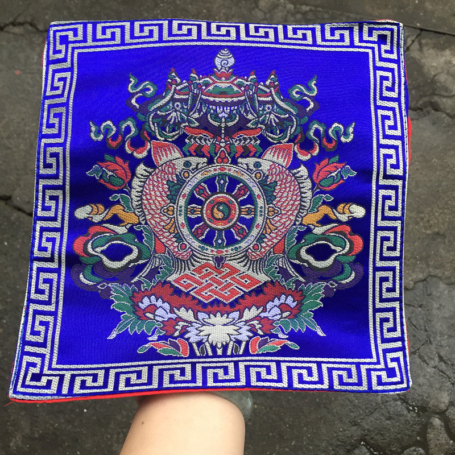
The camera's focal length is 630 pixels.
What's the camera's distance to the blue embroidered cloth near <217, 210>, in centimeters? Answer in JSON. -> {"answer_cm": 38.1}
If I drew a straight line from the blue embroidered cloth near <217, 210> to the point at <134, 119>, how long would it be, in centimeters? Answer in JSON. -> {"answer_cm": 7.3}
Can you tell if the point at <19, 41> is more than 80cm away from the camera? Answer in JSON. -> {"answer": false}
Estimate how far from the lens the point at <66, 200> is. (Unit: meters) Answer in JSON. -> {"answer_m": 0.381}
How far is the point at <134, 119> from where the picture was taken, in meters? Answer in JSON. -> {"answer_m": 0.377}
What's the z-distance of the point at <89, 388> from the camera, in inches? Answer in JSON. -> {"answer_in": 14.6}
